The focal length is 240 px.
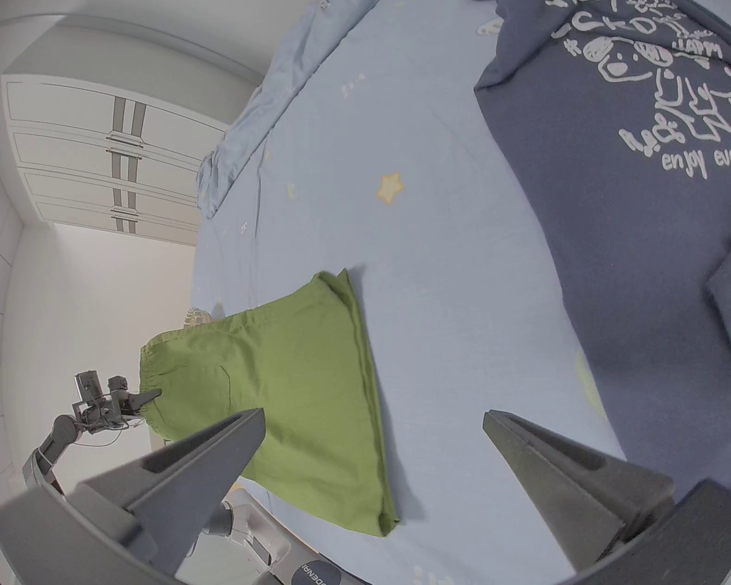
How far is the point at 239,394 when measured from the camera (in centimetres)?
36.8

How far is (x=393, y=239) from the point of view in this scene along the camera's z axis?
0.219 meters

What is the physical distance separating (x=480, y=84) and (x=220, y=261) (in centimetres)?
75.5

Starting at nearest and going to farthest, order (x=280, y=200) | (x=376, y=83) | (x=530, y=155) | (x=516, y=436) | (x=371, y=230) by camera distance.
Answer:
(x=516, y=436)
(x=530, y=155)
(x=371, y=230)
(x=376, y=83)
(x=280, y=200)

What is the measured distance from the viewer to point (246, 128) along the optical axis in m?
0.622

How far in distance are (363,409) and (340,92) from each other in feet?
1.510

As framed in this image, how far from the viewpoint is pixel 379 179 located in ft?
0.791

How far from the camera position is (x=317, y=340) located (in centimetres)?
26.5

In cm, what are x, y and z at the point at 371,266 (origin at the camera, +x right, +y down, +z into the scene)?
(0.6, -2.5, 23.4)

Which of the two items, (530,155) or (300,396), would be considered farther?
(300,396)

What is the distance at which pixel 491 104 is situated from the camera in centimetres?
15.9

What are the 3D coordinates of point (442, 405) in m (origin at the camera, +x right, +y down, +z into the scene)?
(0.058, 0.084, 0.165)

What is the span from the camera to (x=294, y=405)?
28.0 centimetres

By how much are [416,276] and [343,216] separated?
0.423 ft

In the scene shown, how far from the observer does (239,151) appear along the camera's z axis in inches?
26.37

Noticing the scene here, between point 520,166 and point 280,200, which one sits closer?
point 520,166

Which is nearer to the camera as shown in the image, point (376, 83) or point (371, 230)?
point (371, 230)

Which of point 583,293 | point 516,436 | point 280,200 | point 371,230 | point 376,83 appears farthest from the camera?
point 280,200

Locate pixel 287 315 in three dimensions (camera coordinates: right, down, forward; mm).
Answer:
(-104, 31, 313)

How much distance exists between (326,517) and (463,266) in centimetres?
30.0

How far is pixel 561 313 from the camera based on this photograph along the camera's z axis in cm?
12.0

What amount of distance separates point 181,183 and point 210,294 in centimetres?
120.1

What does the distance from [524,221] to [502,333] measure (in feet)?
0.253
